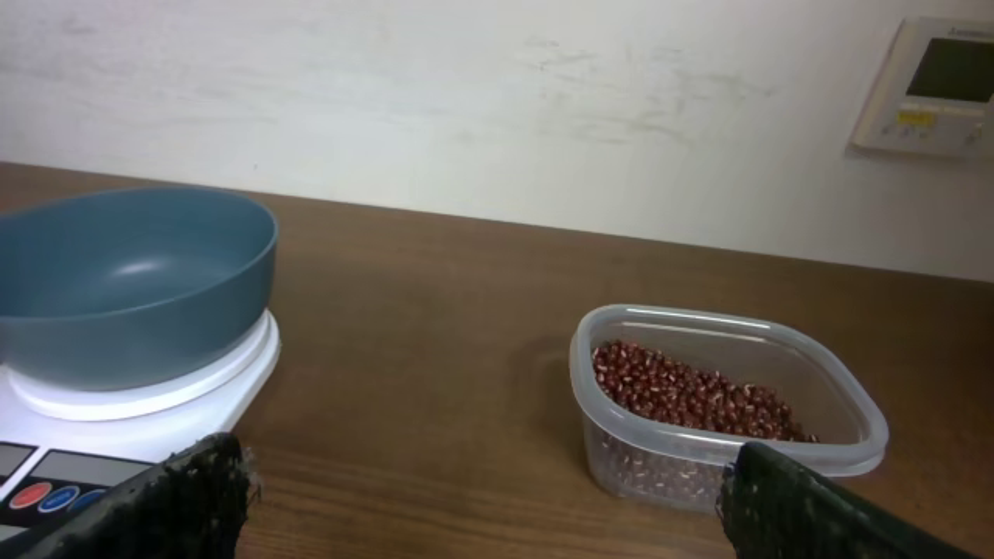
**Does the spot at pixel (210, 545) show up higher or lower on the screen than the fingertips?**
lower

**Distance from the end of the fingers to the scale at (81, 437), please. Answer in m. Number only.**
0.285

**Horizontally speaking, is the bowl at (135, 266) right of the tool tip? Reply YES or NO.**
NO

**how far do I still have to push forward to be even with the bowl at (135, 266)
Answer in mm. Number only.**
260

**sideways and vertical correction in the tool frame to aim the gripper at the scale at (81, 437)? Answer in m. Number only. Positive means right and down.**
(-0.222, 0.118)

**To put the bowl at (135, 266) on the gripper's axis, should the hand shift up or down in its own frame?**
down

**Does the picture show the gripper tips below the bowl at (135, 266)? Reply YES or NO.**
YES

